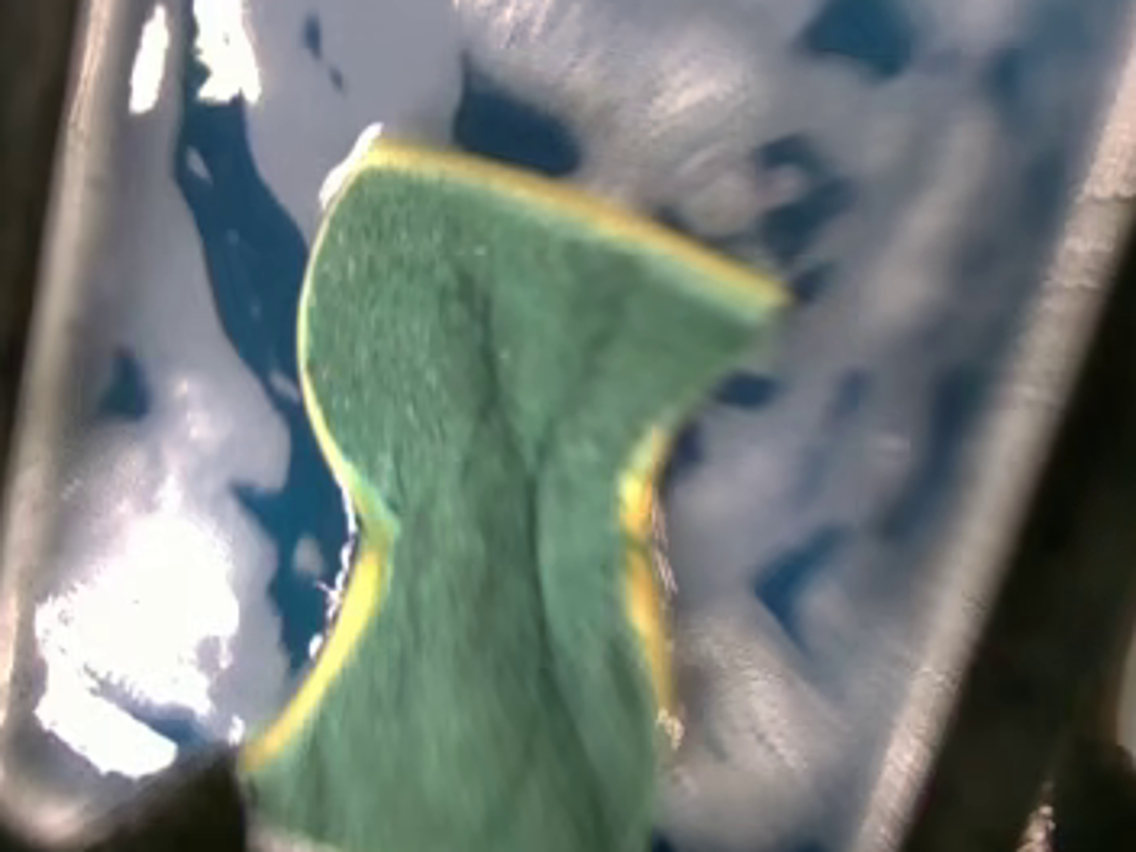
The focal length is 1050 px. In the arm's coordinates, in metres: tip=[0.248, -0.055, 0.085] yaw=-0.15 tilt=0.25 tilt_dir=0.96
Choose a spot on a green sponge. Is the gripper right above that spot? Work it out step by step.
Green sponge: at (492, 553)
Where the gripper would land: (597, 539)
Error right in the picture: about -0.016 m
Error up in the picture: about -0.001 m
Picture right, in the arm's axes = (cos(yaw), sin(yaw)) = (cos(-0.15), sin(-0.15)) = (0.989, -0.149)
Picture up, in the arm's axes = (-sin(yaw), cos(yaw)) = (0.149, 0.989)
Move = error right * picture right + error up * picture up = -0.016 * (0.989, -0.149) + (-0.001) * (0.149, 0.989) = (-0.016, 0.001) m
Goal = tip + move = (0.248, -0.055) + (-0.016, 0.001) = (0.232, -0.054) m
Distance to move = sqrt((-0.016)^2 + 0.001^2) = 0.016 m
Lined up (within 0.02 m)? 0.016 < 0.02, so yes
